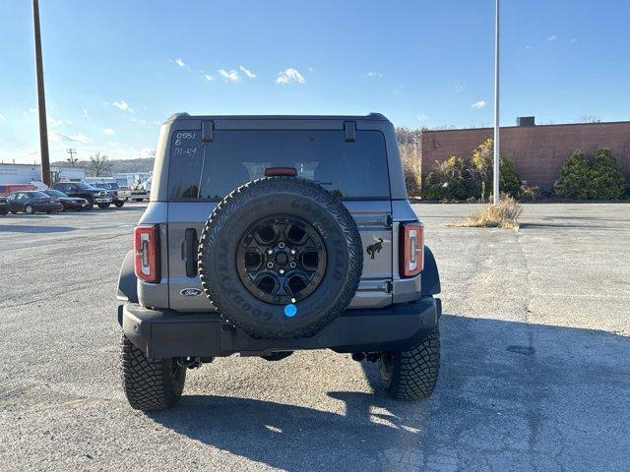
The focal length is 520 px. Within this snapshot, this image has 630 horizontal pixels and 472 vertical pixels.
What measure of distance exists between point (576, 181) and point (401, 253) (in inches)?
1377

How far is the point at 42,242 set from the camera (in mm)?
16016

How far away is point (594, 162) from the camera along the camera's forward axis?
111 ft

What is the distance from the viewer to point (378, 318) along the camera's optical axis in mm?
3297

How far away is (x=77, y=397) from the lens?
13.4ft

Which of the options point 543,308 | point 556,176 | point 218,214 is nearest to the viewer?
point 218,214

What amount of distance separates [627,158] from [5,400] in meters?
38.7

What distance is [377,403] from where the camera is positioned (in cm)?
395

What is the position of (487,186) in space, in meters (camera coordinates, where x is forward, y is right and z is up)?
(35.75, 11.79, 3.39)

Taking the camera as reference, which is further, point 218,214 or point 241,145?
point 241,145

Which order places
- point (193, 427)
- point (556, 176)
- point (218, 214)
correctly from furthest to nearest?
point (556, 176), point (193, 427), point (218, 214)

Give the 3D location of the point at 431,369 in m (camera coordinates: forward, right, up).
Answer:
(3.80, 0.85, -0.97)

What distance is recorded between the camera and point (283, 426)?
358cm

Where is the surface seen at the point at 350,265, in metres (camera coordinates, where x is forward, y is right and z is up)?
(3.05, 0.21, -0.17)

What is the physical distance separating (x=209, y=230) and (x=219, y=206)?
15cm

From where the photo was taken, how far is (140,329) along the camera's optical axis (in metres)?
3.23

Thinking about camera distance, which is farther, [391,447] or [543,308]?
[543,308]

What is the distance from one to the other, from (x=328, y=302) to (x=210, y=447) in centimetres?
123

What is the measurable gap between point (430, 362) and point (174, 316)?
1832mm

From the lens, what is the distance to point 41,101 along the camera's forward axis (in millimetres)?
34719

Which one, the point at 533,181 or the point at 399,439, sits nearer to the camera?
the point at 399,439

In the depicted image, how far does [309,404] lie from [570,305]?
180 inches

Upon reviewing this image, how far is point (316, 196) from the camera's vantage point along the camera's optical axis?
3.04 metres
